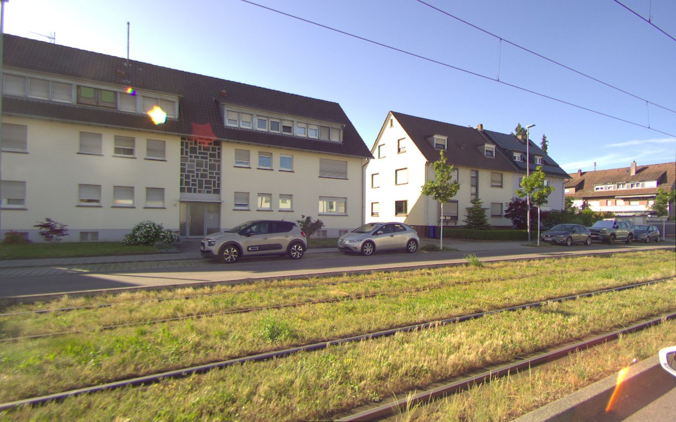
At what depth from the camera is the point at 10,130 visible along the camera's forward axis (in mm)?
16617

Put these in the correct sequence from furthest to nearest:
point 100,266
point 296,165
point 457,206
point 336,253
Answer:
point 457,206
point 296,165
point 336,253
point 100,266

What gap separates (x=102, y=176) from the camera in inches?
724

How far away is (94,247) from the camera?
1366cm

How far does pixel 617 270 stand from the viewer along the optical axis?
400 inches

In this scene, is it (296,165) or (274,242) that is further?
(296,165)

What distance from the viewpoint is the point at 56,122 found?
57.2 ft

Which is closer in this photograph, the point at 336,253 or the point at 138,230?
the point at 336,253

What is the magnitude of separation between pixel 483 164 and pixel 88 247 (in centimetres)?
3099

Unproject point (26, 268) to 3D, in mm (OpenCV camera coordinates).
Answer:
(-8727, 1481, 9635)

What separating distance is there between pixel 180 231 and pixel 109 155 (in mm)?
5360

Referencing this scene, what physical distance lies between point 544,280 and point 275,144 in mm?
18722

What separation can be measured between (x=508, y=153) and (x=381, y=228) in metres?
27.1

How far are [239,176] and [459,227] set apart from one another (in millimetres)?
16387

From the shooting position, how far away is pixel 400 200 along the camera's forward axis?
33.5m

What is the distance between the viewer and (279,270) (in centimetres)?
944

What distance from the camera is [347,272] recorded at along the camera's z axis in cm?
907

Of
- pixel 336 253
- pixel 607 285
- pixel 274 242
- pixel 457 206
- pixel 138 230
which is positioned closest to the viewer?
pixel 607 285

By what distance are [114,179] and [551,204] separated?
42.4 metres

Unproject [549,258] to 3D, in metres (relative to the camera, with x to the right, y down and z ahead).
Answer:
(8.00, 1.65, 13.31)

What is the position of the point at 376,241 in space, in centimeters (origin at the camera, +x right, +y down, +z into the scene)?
(159, 117, 1545)

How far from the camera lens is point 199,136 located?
21183 millimetres

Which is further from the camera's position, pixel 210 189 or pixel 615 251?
pixel 210 189
